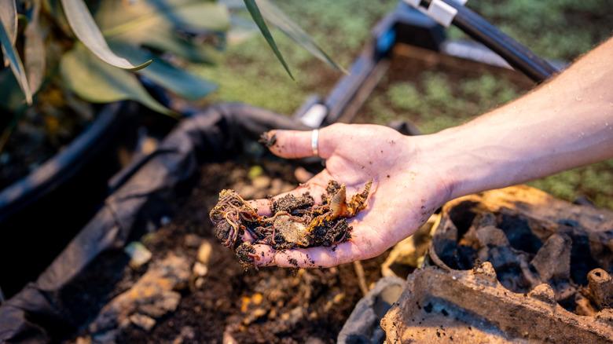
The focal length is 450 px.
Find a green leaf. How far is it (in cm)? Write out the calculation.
Position in the image: (103, 80)
Endpoints: (60, 60), (174, 114)
Apparent span = √((174 − 60)² + (114 − 60)²) = 126 px
True span ≈ 14.0 cm
Depth = focal length × true span ÷ apparent span = 450 × 14.0 ÷ 126 = 50.0 cm
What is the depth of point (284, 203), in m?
0.425
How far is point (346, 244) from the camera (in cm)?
39.6
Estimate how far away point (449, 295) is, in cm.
40.0
